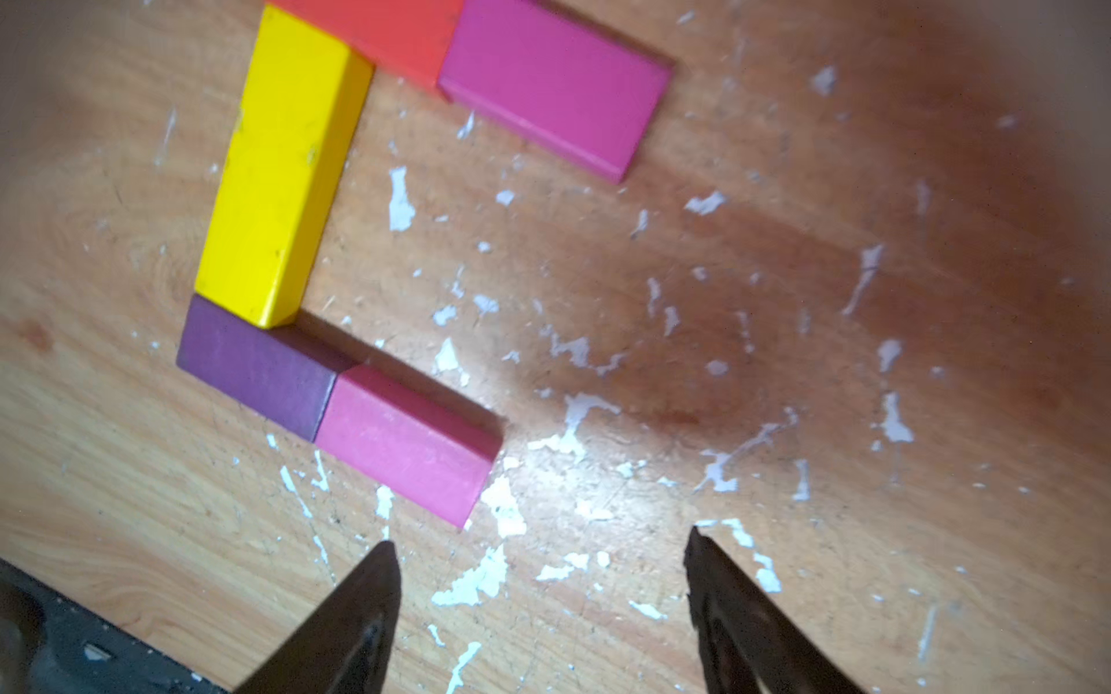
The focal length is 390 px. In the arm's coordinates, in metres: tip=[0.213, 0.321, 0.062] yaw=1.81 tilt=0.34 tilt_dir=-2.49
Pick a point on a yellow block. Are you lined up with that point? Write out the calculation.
Yellow block: pixel (306, 88)
Spot straight below the gripper: (567, 463)
Offset right in the picture ≈ -0.083 m
Offset up in the picture ≈ 0.120 m
Picture right, in the arm's axes = (cos(yaw), sin(yaw)) = (cos(1.81), sin(1.81)) = (-0.237, 0.972)
Picture up, in the arm's axes = (-sin(yaw), cos(yaw)) = (-0.972, -0.237)
Move = offset right × picture right + offset up × picture up = -0.083 × (-0.237, 0.972) + 0.120 × (-0.972, -0.237) = (-0.097, -0.109) m
New position = tip + move = (0.213, 0.321) + (-0.097, -0.109) = (0.116, 0.212) m
Length of the move = √((-0.097)² + (-0.109)²) = 0.146 m
Lined up (within 0.02 m)? 0.146 ≥ 0.02, so no
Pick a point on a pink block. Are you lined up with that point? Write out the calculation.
Pink block: pixel (530, 68)
Spot straight below the gripper: (567, 463)
Offset right in the picture ≈ -0.011 m
Offset up in the picture ≈ 0.121 m
Picture right, in the arm's axes = (cos(yaw), sin(yaw)) = (cos(1.81), sin(1.81)) = (-0.237, 0.972)
Picture up, in the arm's axes = (-sin(yaw), cos(yaw)) = (-0.972, -0.237)
Move = offset right × picture right + offset up × picture up = -0.011 × (-0.237, 0.972) + 0.121 × (-0.972, -0.237) = (-0.115, -0.039) m
New position = tip + move = (0.213, 0.321) + (-0.115, -0.039) = (0.098, 0.282) m
Length of the move = √((-0.115)² + (-0.039)²) = 0.121 m
Lined up (within 0.02 m)? 0.121 ≥ 0.02, so no
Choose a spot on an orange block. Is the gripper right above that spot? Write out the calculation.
Orange block: pixel (399, 32)
Spot straight below the gripper: (567, 463)
Offset right in the picture ≈ -0.050 m
Offset up in the picture ≈ 0.132 m
Picture right, in the arm's axes = (cos(yaw), sin(yaw)) = (cos(1.81), sin(1.81)) = (-0.237, 0.972)
Picture up, in the arm's axes = (-sin(yaw), cos(yaw)) = (-0.972, -0.237)
Move = offset right × picture right + offset up × picture up = -0.050 × (-0.237, 0.972) + 0.132 × (-0.972, -0.237) = (-0.116, -0.080) m
New position = tip + move = (0.213, 0.321) + (-0.116, -0.080) = (0.097, 0.241) m
Length of the move = √((-0.116)² + (-0.080)²) = 0.141 m
Lined up (within 0.02 m)? 0.141 ≥ 0.02, so no
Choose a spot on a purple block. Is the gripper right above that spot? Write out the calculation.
Purple block: pixel (275, 369)
Spot straight below the gripper: (567, 463)
Offset right in the picture ≈ -0.102 m
Offset up in the picture ≈ 0.034 m
Picture right, in the arm's axes = (cos(yaw), sin(yaw)) = (cos(1.81), sin(1.81)) = (-0.237, 0.972)
Picture up, in the arm's axes = (-sin(yaw), cos(yaw)) = (-0.972, -0.237)
Move = offset right × picture right + offset up × picture up = -0.102 × (-0.237, 0.972) + 0.034 × (-0.972, -0.237) = (-0.009, -0.107) m
New position = tip + move = (0.213, 0.321) + (-0.009, -0.107) = (0.204, 0.214) m
Length of the move = √((-0.009)² + (-0.107)²) = 0.107 m
Lined up (within 0.02 m)? 0.107 ≥ 0.02, so no
